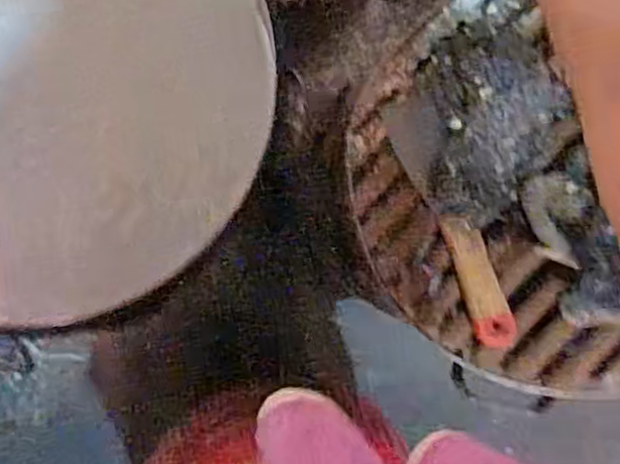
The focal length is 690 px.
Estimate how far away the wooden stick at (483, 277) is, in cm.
58.8
